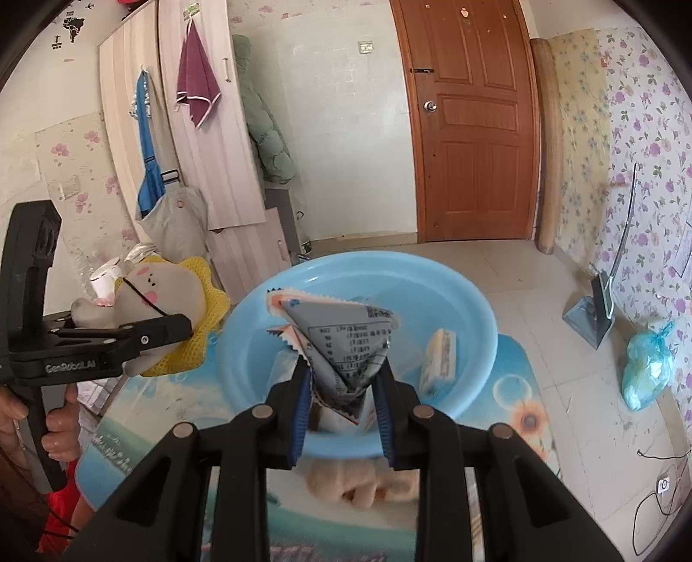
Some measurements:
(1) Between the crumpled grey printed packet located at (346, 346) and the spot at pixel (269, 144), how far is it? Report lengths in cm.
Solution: 124.6 cm.
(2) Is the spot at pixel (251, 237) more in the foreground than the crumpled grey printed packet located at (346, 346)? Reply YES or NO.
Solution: NO.
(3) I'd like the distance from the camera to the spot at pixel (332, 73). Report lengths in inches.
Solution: 44.1 in.
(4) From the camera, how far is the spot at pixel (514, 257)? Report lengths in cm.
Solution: 141.1 cm.
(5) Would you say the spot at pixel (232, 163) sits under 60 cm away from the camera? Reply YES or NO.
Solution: NO.
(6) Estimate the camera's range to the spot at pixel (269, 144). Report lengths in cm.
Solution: 106.9 cm.
